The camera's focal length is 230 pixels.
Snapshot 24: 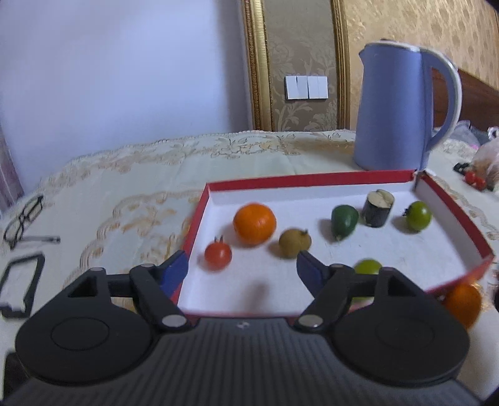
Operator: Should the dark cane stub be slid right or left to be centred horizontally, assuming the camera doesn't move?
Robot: left
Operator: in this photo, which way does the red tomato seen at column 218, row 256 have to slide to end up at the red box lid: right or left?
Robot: right
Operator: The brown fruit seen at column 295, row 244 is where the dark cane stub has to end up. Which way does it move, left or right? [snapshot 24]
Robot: left
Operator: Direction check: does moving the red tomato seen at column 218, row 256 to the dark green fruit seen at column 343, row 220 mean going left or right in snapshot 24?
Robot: right
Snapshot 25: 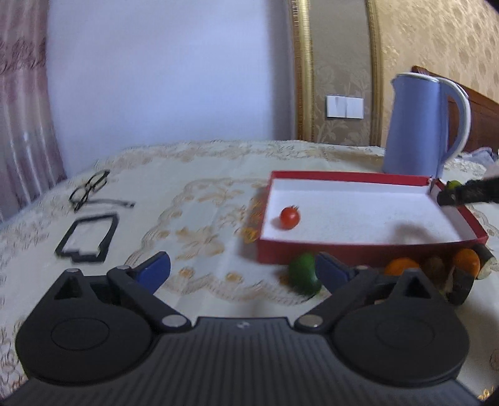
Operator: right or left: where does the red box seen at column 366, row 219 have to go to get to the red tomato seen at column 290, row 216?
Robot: left
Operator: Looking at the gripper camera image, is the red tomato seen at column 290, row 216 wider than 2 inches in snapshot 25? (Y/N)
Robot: N
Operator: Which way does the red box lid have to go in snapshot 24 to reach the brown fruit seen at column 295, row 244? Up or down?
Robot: down
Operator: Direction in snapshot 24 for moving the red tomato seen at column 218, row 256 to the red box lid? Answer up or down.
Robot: up
